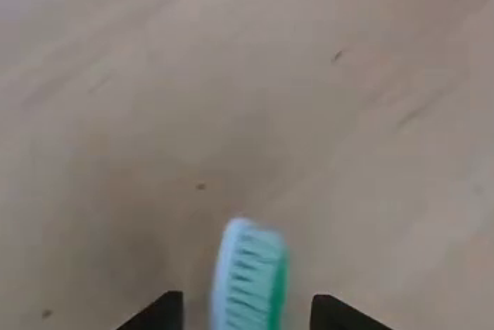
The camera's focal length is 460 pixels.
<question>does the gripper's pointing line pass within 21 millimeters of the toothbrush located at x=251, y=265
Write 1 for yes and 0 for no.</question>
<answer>1</answer>
